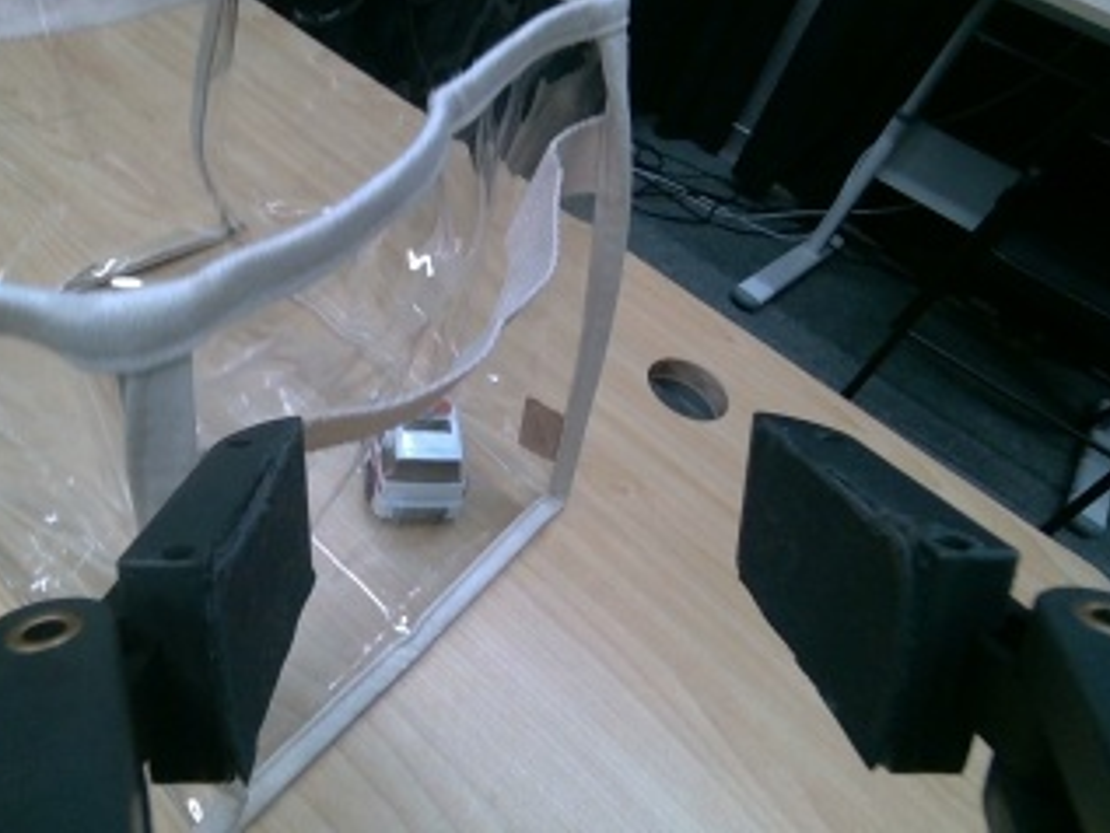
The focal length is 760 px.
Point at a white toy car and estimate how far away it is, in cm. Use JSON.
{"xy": [418, 453], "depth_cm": 30.7}
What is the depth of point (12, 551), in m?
0.28
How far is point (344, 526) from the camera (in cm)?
32.1
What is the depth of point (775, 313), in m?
1.72
